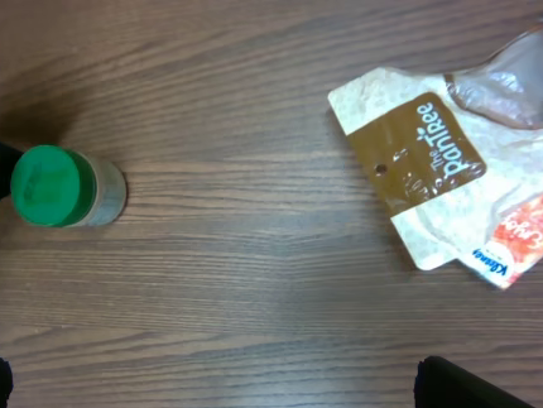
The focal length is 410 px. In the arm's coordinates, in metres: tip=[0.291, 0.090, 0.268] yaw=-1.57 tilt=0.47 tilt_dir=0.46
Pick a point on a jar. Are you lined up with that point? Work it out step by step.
Jar: pixel (67, 183)
Going straight down, the gripper lands at: (290, 263)
Offset right in the picture ≈ -0.170 m
Offset up in the picture ≈ 0.066 m
Picture right, in the arm's axes = (cos(yaw), sin(yaw)) = (cos(-1.57), sin(-1.57)) = (0.001, -1.000)
Picture up, in the arm's axes = (-sin(yaw), cos(yaw)) = (1.000, 0.001)
Move = offset right × picture right + offset up × picture up = -0.170 × (0.001, -1.000) + 0.066 × (1.000, 0.001) = (0.066, 0.170) m
New position = tip + move = (0.291, 0.090) + (0.066, 0.170) = (0.357, 0.260) m
Length of the move = √(0.066² + 0.170²) = 0.182 m
Lined up (within 0.02 m)? 0.182 ≥ 0.02, so no
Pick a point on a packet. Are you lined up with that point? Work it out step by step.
Packet: pixel (469, 138)
Going straight down, the gripper lands at: (290, 263)
Offset right in the picture ≈ 0.119 m
Offset up in the picture ≈ 0.091 m
Picture right, in the arm's axes = (cos(yaw), sin(yaw)) = (cos(-1.57), sin(-1.57)) = (0.001, -1.000)
Picture up, in the arm's axes = (-sin(yaw), cos(yaw)) = (1.000, 0.001)
Move = offset right × picture right + offset up × picture up = 0.119 × (0.001, -1.000) + 0.091 × (1.000, 0.001) = (0.091, -0.119) m
New position = tip + move = (0.291, 0.090) + (0.091, -0.119) = (0.382, -0.029) m
Length of the move = √(0.091² + (-0.119)²) = 0.150 m
Lined up (within 0.02 m)? 0.150 ≥ 0.02, so no
